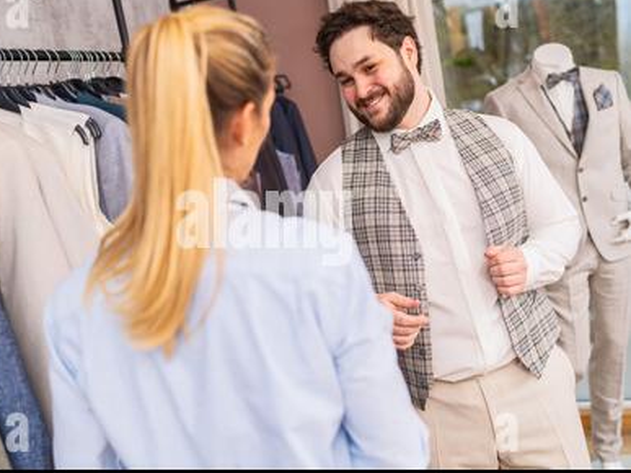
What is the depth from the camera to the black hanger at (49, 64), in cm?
142.1
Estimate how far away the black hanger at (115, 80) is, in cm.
166.5
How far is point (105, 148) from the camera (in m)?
1.299
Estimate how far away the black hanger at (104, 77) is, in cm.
160.6
